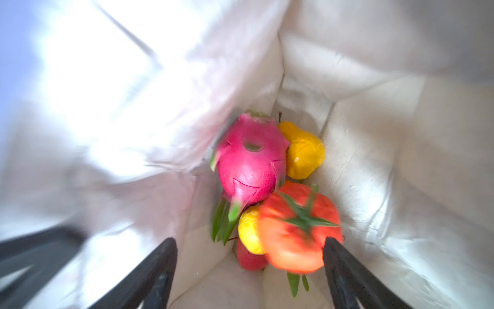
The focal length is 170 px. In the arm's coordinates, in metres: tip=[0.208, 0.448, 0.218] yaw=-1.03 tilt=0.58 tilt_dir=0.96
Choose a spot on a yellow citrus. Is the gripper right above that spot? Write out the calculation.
Yellow citrus: pixel (247, 223)
Spot straight below the gripper: (265, 213)
Gap right in the image ≈ -0.019 m
Gap up in the image ≈ -0.013 m
Image right, in the arm's axes = (cos(yaw), sin(yaw)) = (cos(-1.03), sin(-1.03)) = (0.515, -0.857)
Image up, in the arm's axes = (-sin(yaw), cos(yaw)) = (0.857, 0.515)
Move = gap right * image right + gap up * image up = -0.019 * (0.515, -0.857) + (-0.013) * (0.857, 0.515) = (-0.021, 0.010) m
Goal = tip + move = (0.208, 0.448) + (-0.021, 0.010) = (0.187, 0.458) m
Length of the move = sqrt((-0.021)^2 + 0.010^2) = 0.023 m
Lined up (within 0.02 m)? 0.023 >= 0.02, so no
